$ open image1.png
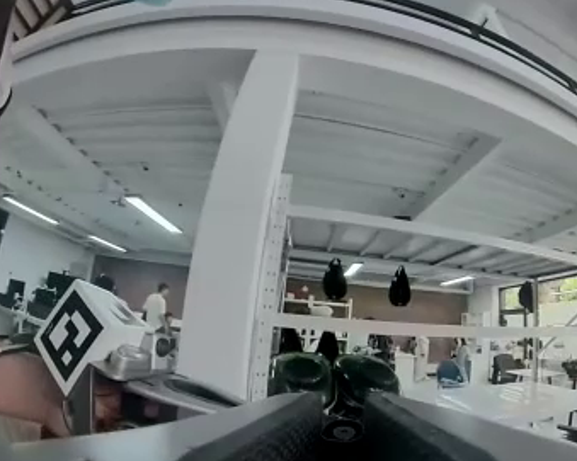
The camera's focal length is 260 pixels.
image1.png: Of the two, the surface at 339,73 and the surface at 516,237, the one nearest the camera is the surface at 339,73.
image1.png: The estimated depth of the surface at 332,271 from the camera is one hundred fifty-six centimetres.
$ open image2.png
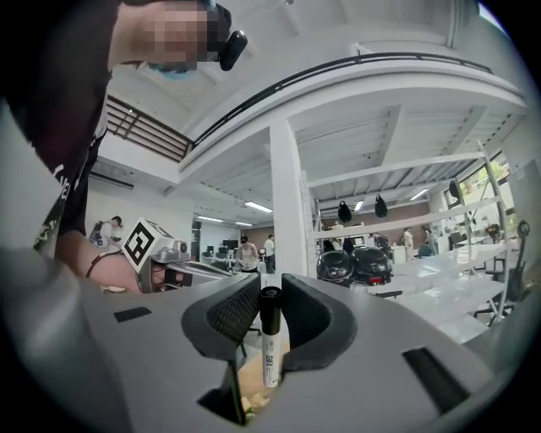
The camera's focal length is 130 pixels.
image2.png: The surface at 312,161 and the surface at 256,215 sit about three hundred seventy-six centimetres from each other.
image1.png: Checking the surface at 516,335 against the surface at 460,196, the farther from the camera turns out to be the surface at 460,196.
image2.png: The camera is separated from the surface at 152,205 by two hundred sixty-seven centimetres.
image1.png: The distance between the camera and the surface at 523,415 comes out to sixty-eight centimetres.
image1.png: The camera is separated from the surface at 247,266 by eighty-seven centimetres.
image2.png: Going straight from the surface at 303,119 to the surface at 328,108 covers thirty centimetres.
